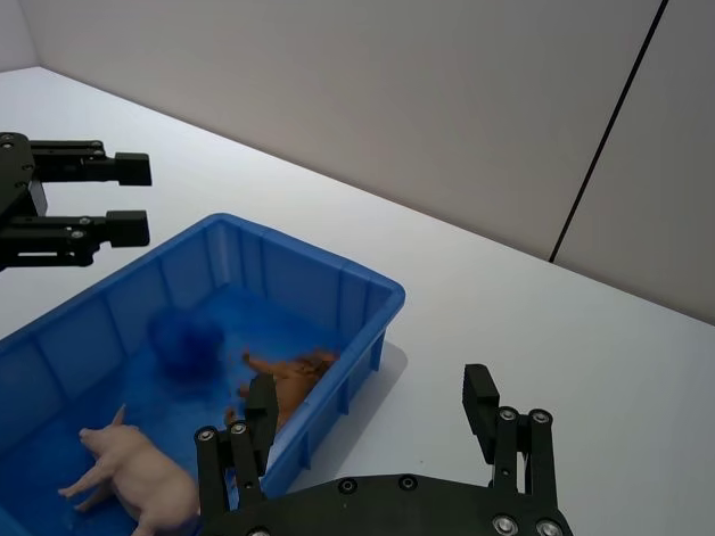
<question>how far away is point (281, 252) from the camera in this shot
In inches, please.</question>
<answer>It's about 13.8 in away.</answer>
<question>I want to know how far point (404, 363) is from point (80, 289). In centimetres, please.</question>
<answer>That's roughly 29.3 cm.</answer>
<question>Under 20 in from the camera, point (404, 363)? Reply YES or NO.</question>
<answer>YES</answer>
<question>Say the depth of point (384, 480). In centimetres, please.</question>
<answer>It's about 11.5 cm away.</answer>
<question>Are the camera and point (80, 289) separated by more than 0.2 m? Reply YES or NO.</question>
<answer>YES</answer>
